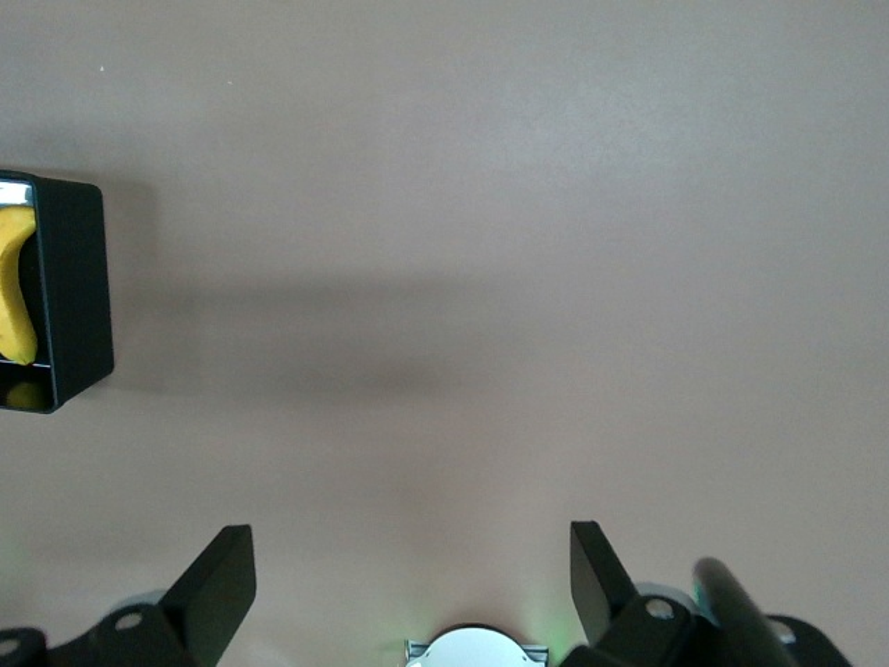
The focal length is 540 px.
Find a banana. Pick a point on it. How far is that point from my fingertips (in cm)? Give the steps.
Where the fingertips would meet: pixel (412, 531), depth ~ 16.4 cm
Banana: pixel (17, 218), depth ~ 57.0 cm
Ahead = object depth - fingertip depth = 57.0 - 16.4 = 40.6 cm
Right of the fingertips ~ -45.1 cm
Down from the fingertips ~ -18.5 cm
Straight-line distance = sqrt(ahead**2 + right**2 + down**2) = sqrt(40.6**2 + (-45.1)**2 + (-18.5)**2) = 63.4 cm
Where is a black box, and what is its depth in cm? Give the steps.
Pixel: (63, 263)
Opposite edges: (56, 179), (56, 409)
Size in pixels = 409 - 179 = 230 px
Physical size ~ 23.4 cm
Distance from the camera = focal length * physical size / size in pixels = 540 * 23.4 / 230 = 54.9 cm
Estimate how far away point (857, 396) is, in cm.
58.4
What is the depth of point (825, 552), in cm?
63.3
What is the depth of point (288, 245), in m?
0.598
